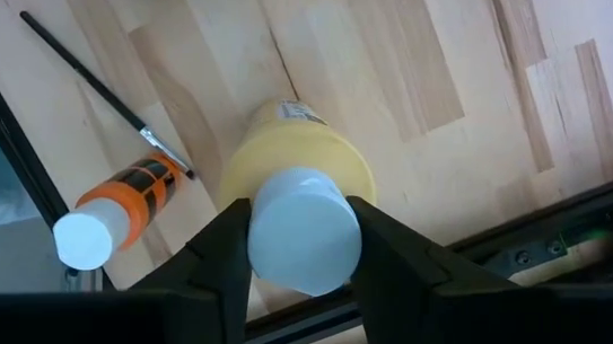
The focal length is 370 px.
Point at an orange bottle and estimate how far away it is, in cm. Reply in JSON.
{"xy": [103, 226], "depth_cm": 15.7}
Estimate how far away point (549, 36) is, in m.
0.23
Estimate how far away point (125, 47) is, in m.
0.23
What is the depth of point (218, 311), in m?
0.06
